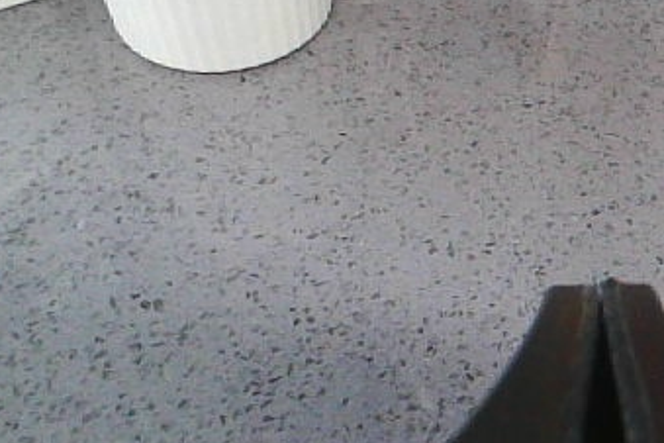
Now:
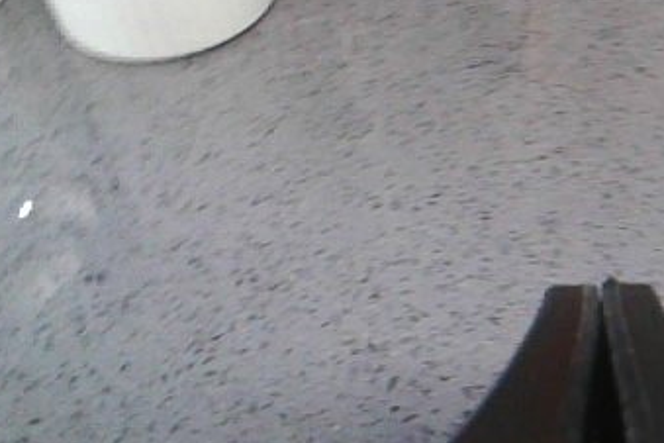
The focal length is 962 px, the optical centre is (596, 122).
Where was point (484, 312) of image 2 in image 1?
hidden
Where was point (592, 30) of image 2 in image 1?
[643, 74]
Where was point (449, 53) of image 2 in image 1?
[501, 88]
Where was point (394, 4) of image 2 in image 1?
[447, 31]
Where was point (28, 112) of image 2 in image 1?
[81, 120]
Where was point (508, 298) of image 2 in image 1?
hidden
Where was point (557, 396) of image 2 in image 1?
on the gripper
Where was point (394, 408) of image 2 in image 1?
out of view
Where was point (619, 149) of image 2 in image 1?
out of view
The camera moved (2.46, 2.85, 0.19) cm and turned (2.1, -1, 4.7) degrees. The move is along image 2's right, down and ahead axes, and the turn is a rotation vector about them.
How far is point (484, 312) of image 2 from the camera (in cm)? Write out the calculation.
Same point in image 1: hidden, so can't triangulate
Depth by eye ≈ 26.7 cm
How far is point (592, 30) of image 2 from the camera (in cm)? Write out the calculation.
Same point in image 1: (643, 74)
Lens distortion: small
Corrected for the turn = (643, 74) rotated by (-2.1, 1, -4.7) degrees = (657, 105)
Disparity in y = 105 - 30 = 75 px
Pixels from centre = 105 - 122 = -17 px
Depth = (focal length * move down - pixels from centre * move ahead) / disparity = (962 * 2.85 - (-17) * 0.19) / 75 = (2741.7 - (-3.23)) / 75 = 2744.93 / 75 = 36.6 cm
